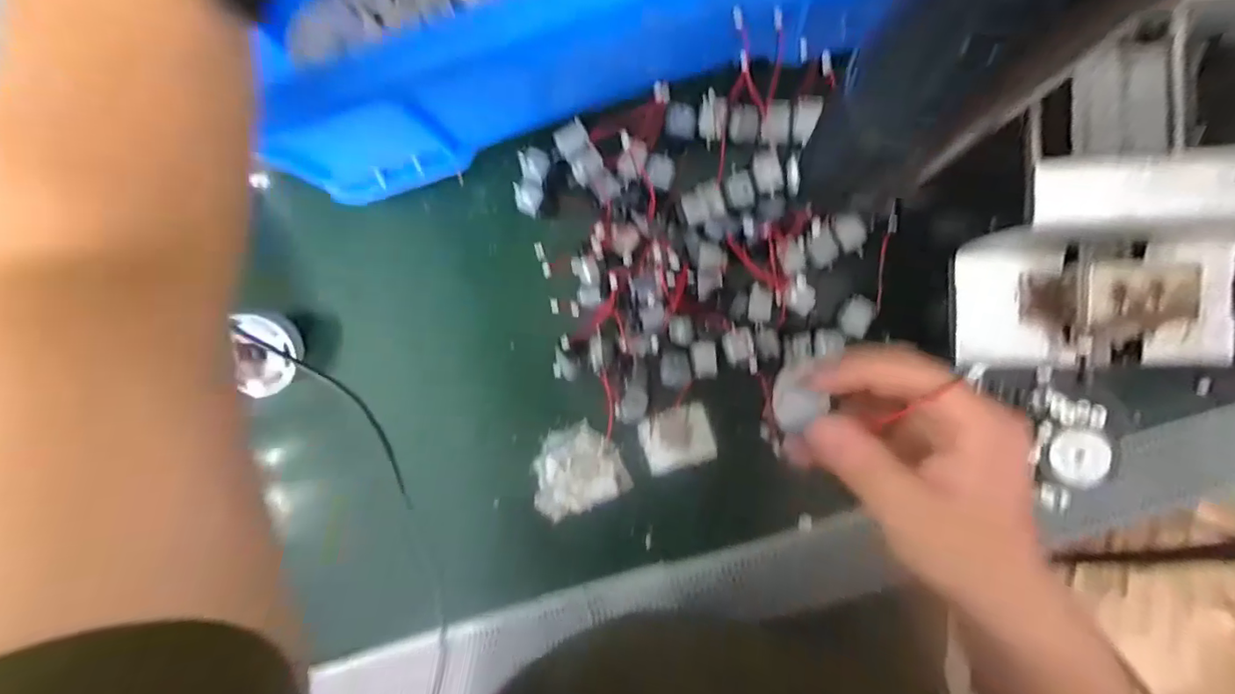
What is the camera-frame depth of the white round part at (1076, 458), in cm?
30.7
